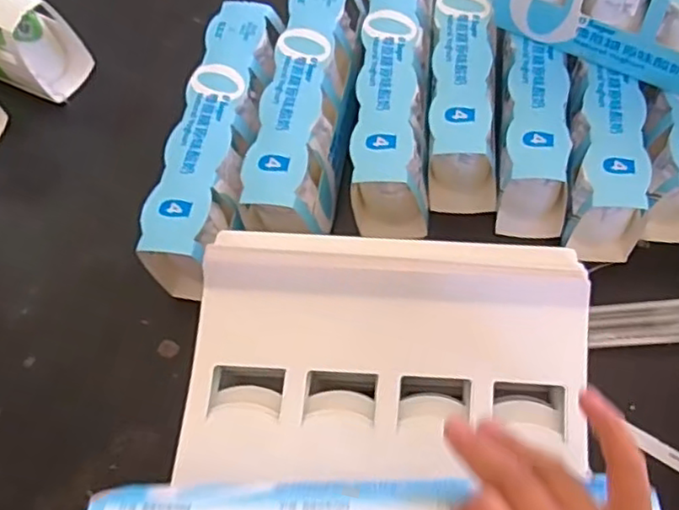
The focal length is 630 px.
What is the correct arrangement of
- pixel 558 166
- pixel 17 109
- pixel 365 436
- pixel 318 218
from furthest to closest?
pixel 17 109 → pixel 318 218 → pixel 558 166 → pixel 365 436

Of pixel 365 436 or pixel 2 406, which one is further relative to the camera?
pixel 2 406

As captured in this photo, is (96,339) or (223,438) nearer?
(223,438)

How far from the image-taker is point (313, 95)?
0.57m

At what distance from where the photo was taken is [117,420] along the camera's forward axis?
1.841ft

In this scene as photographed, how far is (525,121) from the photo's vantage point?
527mm

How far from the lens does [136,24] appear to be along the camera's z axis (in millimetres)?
773

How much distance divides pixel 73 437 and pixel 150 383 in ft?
0.23

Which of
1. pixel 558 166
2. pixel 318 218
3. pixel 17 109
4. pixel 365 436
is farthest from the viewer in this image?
pixel 17 109

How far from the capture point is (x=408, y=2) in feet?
1.99

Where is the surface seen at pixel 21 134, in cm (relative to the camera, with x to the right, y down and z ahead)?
(-32.6, -12.4, 71.9)

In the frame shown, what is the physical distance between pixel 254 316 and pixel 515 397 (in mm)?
189

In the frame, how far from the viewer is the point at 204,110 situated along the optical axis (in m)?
0.57

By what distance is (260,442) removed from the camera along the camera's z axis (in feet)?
1.40

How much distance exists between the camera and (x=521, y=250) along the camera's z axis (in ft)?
1.45

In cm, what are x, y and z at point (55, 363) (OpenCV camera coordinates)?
(-24.3, 9.5, 58.5)

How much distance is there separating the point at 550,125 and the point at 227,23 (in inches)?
12.33

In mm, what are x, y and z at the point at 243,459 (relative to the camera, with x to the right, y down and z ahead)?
(-62, 135, 423)

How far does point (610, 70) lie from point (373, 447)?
1.254ft

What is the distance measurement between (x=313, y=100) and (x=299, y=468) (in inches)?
12.31

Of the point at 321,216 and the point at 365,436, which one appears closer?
the point at 365,436

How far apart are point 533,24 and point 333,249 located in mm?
272

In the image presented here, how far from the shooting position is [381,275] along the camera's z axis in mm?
442
